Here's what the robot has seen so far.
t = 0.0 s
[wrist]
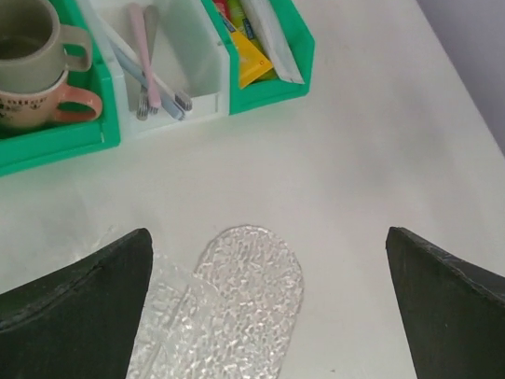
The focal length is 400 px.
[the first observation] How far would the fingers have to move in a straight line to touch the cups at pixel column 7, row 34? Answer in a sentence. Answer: The Euclidean distance from the gripper fingertips to the cups at pixel column 7, row 34 is 28.0 cm.
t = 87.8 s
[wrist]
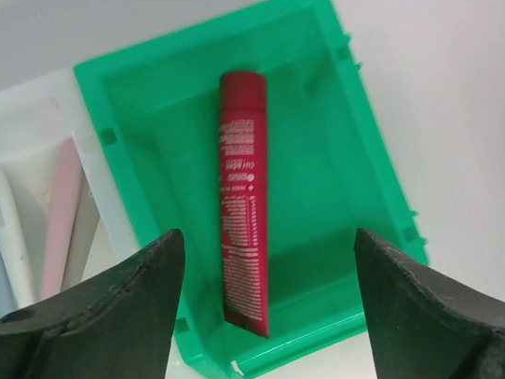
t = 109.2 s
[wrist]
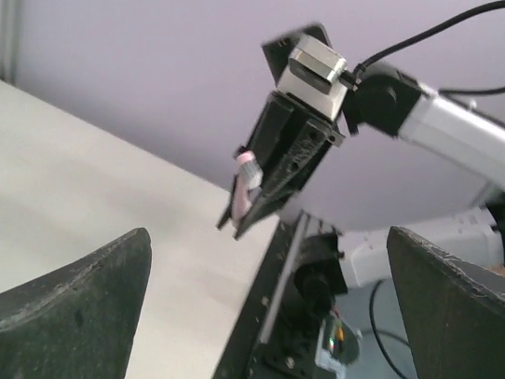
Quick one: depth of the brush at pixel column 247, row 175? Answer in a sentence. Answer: The brush at pixel column 247, row 175 sits 34.8 cm from the camera.
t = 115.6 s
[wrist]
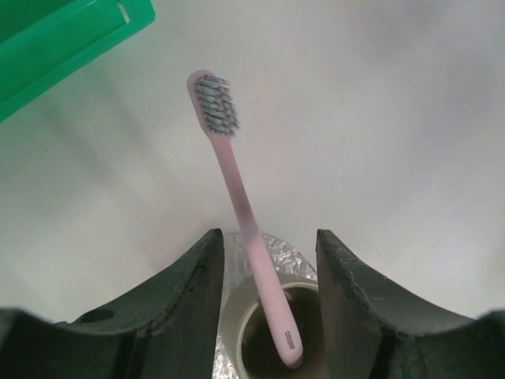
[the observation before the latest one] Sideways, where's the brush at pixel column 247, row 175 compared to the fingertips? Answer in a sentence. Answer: Measured left/right from the fingertips, the brush at pixel column 247, row 175 sits 2.1 cm left.
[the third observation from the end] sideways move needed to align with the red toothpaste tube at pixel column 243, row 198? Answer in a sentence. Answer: The lateral shift required before the jaws line up with the red toothpaste tube at pixel column 243, row 198 is 1.5 cm left.
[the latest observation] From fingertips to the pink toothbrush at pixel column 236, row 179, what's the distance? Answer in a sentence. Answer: The pink toothbrush at pixel column 236, row 179 sits 2.5 cm from the gripper's fingertips.
